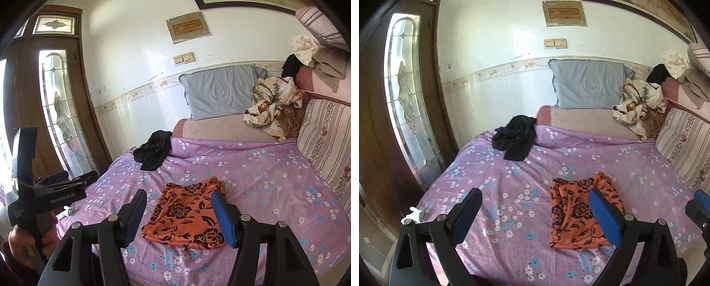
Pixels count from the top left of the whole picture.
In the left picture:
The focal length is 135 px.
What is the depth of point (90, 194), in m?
0.686
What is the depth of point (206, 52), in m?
0.826
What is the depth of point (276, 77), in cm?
59.1
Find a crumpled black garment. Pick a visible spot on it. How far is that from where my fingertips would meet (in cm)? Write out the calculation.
Where the fingertips would meet: pixel (179, 192), depth ≈ 12.9 cm
Crumpled black garment: pixel (154, 152), depth ≈ 88.5 cm
Ahead = object depth - fingertip depth = 88.5 - 12.9 = 75.6 cm
Right of the fingertips ≈ -16.1 cm
Down from the fingertips ≈ -5.4 cm
Distance = √(ahead² + right² + down²) = √(75.6² + (-16.1)² + (-5.4)²) = 77.5 cm
